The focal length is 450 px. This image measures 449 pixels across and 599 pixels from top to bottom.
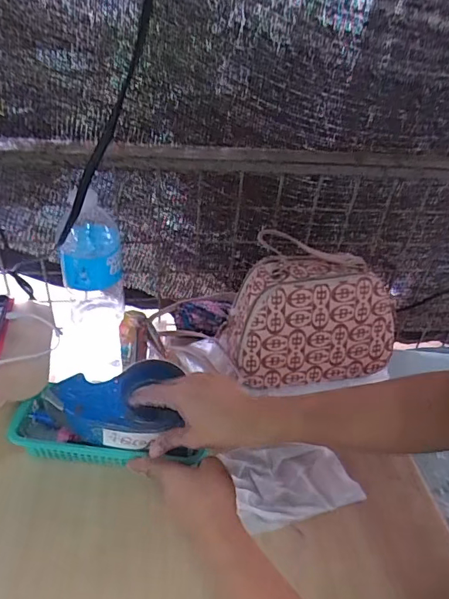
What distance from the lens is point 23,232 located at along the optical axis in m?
0.623

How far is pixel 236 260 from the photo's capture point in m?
0.718

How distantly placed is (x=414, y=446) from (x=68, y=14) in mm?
535

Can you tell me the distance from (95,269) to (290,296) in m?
0.243

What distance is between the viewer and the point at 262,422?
0.436m

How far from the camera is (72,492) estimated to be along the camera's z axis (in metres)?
0.497

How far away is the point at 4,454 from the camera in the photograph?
0.529 meters

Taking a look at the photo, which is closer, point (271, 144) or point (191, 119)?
point (191, 119)

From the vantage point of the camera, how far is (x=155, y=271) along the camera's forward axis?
0.703 meters

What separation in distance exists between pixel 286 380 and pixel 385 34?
50.0 cm

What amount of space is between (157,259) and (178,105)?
0.758 feet

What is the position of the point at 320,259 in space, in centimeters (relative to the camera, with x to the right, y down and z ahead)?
(12.9, -5.4, 61.1)

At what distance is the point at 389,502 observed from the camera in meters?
0.544

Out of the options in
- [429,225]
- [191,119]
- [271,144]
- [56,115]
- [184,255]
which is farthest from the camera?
[429,225]

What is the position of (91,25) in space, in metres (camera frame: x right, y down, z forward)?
(-0.134, -0.276, 0.456)

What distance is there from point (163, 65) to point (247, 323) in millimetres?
317

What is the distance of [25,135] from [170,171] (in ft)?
0.578

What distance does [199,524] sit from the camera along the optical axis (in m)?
0.378

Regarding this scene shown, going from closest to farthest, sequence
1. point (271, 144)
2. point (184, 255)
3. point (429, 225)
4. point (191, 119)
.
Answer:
point (191, 119) → point (271, 144) → point (184, 255) → point (429, 225)

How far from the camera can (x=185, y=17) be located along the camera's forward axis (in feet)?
1.585

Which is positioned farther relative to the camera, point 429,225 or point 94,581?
point 429,225

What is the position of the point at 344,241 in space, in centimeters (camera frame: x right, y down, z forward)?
(19.7, -9.5, 74.2)

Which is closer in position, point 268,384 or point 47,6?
point 47,6
